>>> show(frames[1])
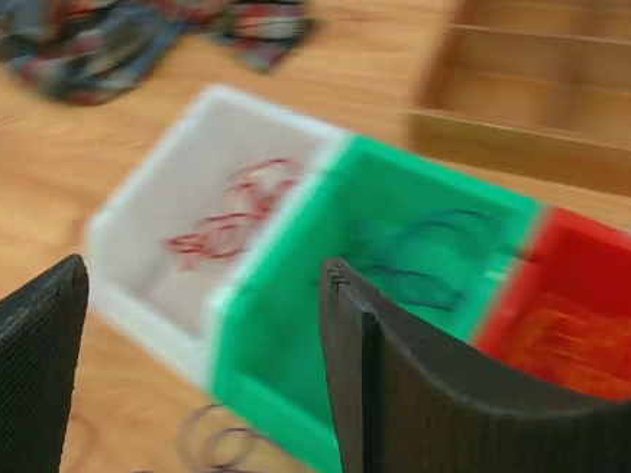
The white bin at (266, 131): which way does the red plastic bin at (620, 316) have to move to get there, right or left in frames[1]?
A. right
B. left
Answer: B
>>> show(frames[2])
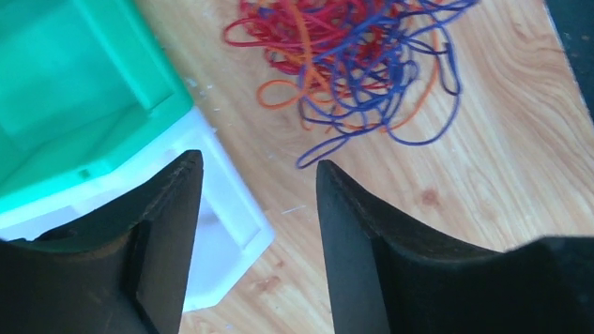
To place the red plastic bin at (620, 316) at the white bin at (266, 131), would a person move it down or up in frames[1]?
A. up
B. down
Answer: A
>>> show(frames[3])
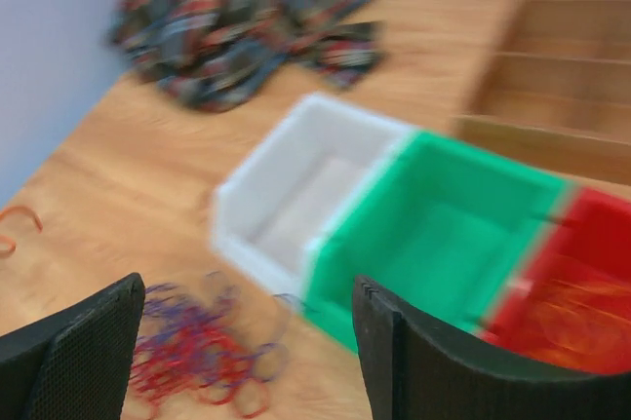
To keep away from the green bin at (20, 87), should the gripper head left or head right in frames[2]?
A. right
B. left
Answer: A
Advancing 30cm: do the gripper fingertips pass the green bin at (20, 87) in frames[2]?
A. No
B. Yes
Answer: B
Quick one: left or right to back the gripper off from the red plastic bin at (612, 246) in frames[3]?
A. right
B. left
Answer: B
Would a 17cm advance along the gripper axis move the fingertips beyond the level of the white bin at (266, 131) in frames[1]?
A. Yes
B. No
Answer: B
